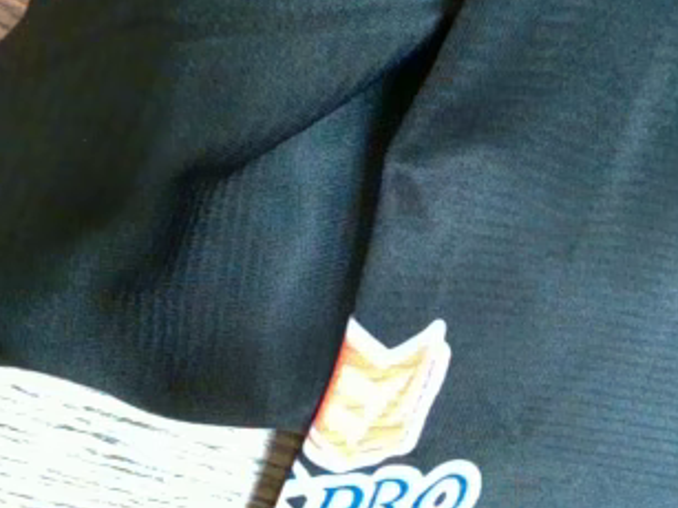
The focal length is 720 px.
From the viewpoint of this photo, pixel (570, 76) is 117 millimetres away.
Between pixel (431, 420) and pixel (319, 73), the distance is 66 millimetres.
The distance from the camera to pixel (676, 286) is 132 millimetres.
